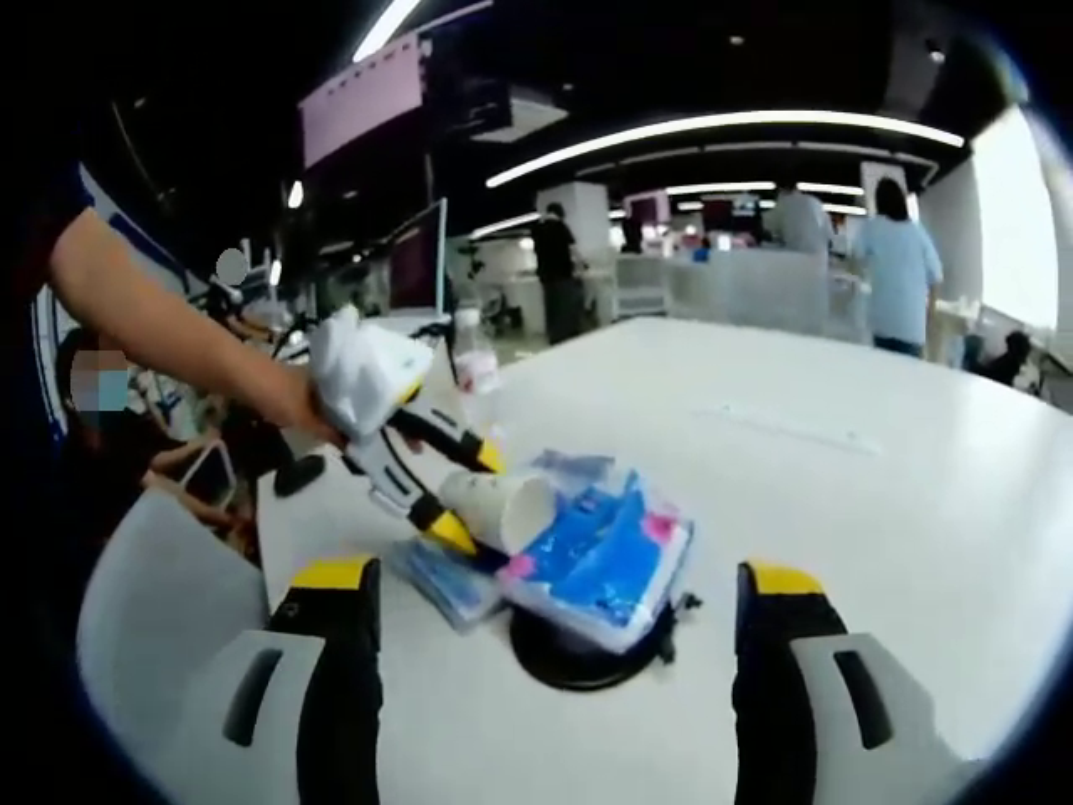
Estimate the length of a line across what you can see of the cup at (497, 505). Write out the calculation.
Actual size ≈ 5.9 cm
Edge pixels: (495, 550), (499, 474)
Size in pixels = √((499 − 495)² + (550 − 474)²) = 76 px
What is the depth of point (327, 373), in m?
0.180
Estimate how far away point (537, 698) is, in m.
0.167
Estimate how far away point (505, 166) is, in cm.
429.1
